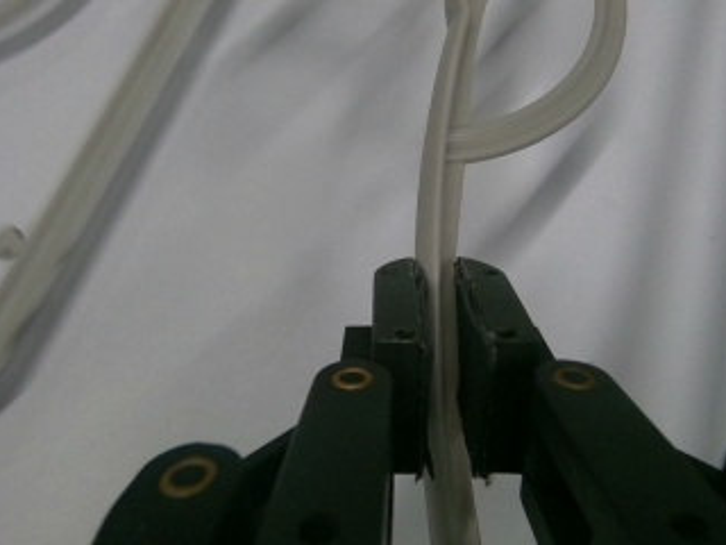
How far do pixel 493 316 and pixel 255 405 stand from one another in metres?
0.088

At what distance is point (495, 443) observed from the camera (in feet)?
0.241

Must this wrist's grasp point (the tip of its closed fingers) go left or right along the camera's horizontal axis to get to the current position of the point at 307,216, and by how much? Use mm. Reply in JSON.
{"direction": "left", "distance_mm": 33}

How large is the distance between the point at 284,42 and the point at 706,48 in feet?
0.517

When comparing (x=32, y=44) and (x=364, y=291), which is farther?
(x=32, y=44)

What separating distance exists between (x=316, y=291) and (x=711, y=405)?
119mm

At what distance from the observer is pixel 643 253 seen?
0.496 ft

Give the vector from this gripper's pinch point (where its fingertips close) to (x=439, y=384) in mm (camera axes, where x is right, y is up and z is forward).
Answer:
(-1, -12, -26)

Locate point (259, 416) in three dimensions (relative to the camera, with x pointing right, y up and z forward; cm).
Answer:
(-2.9, -4.1, 14.2)

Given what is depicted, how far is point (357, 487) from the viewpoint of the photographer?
5.2 cm

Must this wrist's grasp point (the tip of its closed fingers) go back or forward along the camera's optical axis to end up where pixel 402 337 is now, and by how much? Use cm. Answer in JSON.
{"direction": "back", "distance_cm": 3.6}

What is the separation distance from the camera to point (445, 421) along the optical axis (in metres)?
0.085

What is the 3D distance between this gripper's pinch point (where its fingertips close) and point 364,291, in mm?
42

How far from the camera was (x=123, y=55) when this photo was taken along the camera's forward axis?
0.189 m

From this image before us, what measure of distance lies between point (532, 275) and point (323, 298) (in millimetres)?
65

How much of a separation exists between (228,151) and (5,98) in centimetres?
8.7

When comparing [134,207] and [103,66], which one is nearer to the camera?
[134,207]

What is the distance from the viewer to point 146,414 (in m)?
0.144

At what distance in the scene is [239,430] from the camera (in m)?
0.141

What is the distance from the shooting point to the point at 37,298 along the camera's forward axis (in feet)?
0.511

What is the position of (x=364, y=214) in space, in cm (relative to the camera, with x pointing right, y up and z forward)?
(0.1, 1.9, 16.1)

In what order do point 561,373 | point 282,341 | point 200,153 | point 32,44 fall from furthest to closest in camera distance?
point 32,44 → point 200,153 → point 282,341 → point 561,373

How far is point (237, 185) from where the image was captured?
167 mm

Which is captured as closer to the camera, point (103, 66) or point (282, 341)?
point (282, 341)

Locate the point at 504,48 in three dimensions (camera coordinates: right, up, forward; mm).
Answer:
(53, 83, 181)

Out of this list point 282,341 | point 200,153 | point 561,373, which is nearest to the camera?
point 561,373

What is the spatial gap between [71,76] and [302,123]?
0.090m
